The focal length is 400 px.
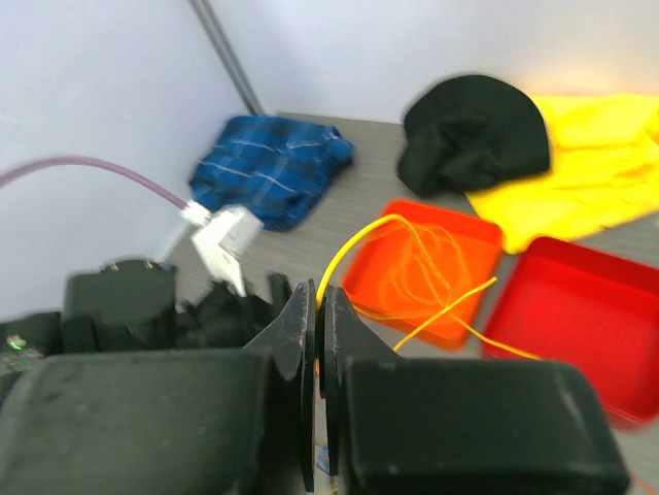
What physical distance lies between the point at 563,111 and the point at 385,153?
0.31m

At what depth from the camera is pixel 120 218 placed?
78.0 cm

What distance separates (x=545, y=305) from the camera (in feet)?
1.75

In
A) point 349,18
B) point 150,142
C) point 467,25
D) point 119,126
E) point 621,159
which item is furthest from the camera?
point 150,142

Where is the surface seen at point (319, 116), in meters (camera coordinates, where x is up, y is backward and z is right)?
(0.300, -0.922, -0.026)

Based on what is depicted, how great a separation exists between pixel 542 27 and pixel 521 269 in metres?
0.34

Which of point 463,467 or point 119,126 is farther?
point 119,126

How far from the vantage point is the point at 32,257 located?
2.179 ft

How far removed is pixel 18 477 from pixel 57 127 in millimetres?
776

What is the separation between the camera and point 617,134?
53.9 centimetres

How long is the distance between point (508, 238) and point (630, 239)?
160 millimetres

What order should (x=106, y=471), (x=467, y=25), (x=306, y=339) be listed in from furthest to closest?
(x=467, y=25) > (x=306, y=339) > (x=106, y=471)

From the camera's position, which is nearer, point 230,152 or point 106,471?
point 106,471

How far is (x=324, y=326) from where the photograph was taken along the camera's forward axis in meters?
0.10

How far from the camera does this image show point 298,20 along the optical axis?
29.02 inches

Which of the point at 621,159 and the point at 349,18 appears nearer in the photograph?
the point at 621,159

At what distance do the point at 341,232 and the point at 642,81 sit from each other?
0.49 m

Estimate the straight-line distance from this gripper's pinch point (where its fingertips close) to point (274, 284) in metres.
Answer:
0.20

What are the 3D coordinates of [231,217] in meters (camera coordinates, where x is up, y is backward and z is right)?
(0.026, -0.350, -0.087)

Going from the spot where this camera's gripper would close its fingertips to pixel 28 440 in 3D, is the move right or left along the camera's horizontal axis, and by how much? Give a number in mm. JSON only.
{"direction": "left", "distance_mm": 20}

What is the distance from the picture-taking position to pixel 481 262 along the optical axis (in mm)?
597

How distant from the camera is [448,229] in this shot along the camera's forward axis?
2.086 feet

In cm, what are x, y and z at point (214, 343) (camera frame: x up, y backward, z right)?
(-8.0, -33.2, -9.6)

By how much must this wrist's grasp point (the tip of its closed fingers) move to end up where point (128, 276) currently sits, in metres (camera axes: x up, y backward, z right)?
(-0.002, -0.126, -0.137)

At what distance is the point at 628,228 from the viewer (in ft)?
1.85

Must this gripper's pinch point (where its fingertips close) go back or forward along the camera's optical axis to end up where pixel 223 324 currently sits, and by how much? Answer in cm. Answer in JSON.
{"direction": "forward", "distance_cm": 19.1}

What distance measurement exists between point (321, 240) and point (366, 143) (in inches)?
9.56
